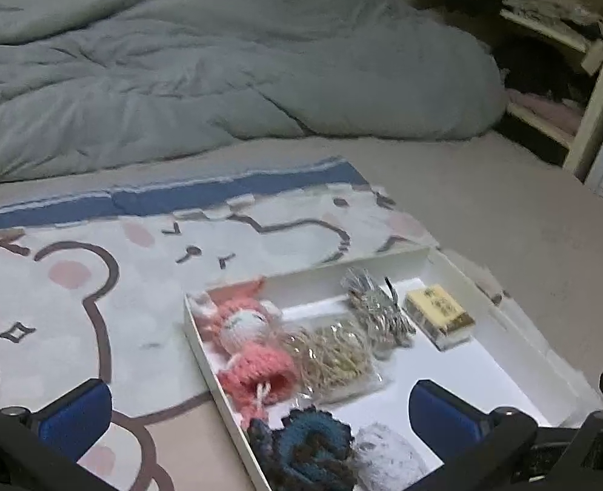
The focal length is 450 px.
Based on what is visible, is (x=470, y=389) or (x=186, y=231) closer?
(x=470, y=389)

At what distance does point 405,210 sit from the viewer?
729 mm

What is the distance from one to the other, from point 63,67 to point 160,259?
48.5cm

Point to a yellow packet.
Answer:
(440, 315)

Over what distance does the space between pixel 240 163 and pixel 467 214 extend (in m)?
0.41

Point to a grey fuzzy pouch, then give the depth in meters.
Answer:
[388,459], 0.306 meters

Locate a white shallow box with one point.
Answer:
(525, 349)

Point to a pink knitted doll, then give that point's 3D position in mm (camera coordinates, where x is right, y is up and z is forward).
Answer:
[254, 350], at (-39, -87, 370)

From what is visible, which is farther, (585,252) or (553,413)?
(585,252)

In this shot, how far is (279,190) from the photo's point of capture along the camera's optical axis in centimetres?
66.9

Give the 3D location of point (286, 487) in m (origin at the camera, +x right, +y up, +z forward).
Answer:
(-0.008, -0.161, 0.272)

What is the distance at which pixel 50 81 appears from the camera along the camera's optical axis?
0.65m

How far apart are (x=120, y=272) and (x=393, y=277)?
0.32m

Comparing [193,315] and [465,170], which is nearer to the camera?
[193,315]

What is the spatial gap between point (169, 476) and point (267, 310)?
0.18 meters

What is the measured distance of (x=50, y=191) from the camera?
0.58 metres

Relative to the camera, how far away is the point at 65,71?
27.29 inches

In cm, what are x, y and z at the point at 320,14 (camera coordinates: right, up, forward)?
(6.0, 59.8, 106.2)

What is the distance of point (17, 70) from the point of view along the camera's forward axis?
0.65 meters

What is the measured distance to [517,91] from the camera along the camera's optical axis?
121.3 cm

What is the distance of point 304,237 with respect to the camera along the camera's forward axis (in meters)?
0.59

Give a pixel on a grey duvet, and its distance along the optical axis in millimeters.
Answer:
(117,78), 704 millimeters
